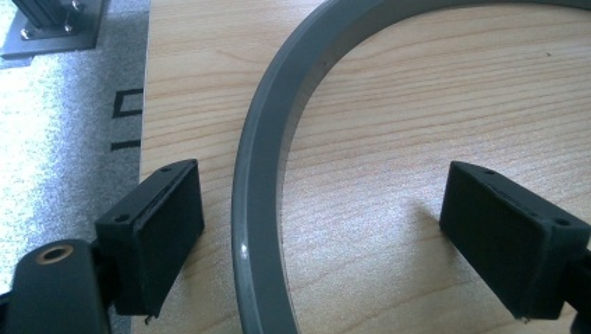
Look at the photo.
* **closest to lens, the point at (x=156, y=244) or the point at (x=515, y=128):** The point at (x=156, y=244).
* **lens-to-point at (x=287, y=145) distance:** 11.1 cm.
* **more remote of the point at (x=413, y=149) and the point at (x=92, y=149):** The point at (x=92, y=149).
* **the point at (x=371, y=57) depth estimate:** 14.0 cm.
